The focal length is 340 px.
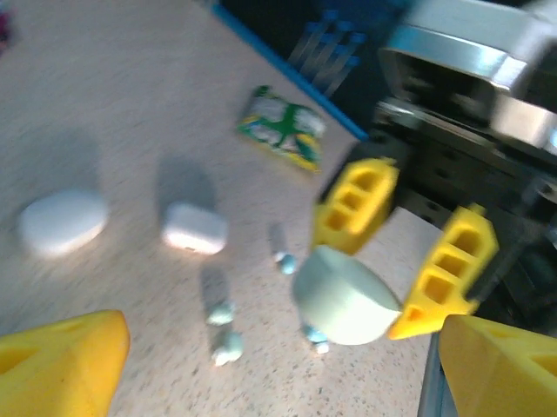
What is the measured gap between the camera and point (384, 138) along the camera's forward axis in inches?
6.71

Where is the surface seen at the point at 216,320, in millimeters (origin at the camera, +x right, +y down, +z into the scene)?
(-50, 90, 270)

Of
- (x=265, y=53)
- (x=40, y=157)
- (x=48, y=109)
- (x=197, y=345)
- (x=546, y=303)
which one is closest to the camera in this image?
(x=197, y=345)

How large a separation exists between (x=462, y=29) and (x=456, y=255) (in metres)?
0.09

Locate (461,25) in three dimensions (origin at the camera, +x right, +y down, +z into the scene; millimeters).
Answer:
(58, -57, 105)

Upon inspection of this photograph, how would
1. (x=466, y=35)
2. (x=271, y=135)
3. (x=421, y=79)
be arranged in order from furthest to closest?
(x=271, y=135) → (x=421, y=79) → (x=466, y=35)

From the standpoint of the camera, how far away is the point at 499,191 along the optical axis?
0.461 ft

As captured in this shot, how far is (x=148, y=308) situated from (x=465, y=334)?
23.2cm

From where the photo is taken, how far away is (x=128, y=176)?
32.7 centimetres

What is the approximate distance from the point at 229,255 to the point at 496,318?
33.3 cm

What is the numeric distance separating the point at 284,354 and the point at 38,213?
219mm

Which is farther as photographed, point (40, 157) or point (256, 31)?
point (256, 31)

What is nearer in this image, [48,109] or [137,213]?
[137,213]

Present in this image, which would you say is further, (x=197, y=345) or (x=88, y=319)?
(x=197, y=345)

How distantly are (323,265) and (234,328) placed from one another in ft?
0.59

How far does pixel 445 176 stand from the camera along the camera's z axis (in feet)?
0.56

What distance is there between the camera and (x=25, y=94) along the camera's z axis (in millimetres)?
326

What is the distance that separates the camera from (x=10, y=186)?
0.26 meters

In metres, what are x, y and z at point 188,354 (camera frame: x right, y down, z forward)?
(-0.067, 0.109, 0.250)

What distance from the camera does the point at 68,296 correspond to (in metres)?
0.23

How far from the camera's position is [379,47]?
0.65 m

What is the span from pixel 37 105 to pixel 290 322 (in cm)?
32.0

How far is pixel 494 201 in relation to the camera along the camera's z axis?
0.14 metres
